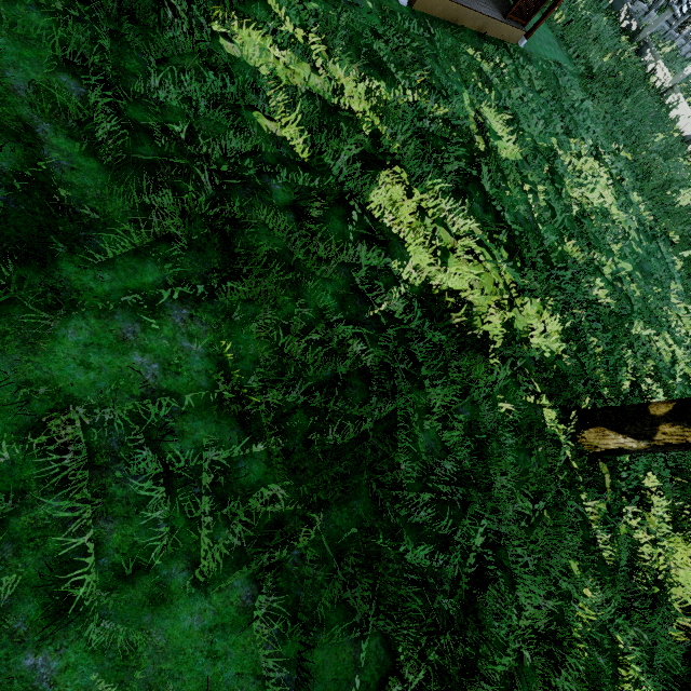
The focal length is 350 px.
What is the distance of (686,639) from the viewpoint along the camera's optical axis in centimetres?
575

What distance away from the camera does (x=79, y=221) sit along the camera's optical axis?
10.1 ft

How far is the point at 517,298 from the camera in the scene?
6.36 metres

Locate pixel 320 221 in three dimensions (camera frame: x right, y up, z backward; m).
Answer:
(-0.33, 1.59, -4.43)

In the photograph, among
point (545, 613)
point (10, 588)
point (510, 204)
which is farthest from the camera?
point (510, 204)

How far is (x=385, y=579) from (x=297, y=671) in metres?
1.09

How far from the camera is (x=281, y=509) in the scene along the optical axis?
331cm

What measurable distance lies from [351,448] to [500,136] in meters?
8.35

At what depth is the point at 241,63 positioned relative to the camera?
476 cm

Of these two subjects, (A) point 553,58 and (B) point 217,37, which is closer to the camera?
(B) point 217,37

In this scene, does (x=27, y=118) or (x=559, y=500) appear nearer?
(x=27, y=118)

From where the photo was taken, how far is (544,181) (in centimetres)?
852

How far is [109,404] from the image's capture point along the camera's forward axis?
9.45ft

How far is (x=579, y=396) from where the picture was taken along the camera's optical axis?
6.56 m

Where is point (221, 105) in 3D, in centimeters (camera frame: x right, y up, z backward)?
(-148, 288, -415)

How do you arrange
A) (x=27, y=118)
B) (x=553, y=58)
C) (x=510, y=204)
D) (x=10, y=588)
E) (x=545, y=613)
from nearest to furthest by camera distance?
(x=10, y=588) < (x=27, y=118) < (x=545, y=613) < (x=510, y=204) < (x=553, y=58)

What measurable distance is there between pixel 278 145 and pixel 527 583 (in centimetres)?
655

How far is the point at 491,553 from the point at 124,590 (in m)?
3.94

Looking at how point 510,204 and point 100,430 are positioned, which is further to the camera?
point 510,204

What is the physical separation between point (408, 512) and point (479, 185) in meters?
6.37

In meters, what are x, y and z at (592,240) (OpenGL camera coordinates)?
(6.54, 2.79, -9.16)

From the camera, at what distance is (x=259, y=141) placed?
451cm

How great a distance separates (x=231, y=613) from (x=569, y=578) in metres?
4.82
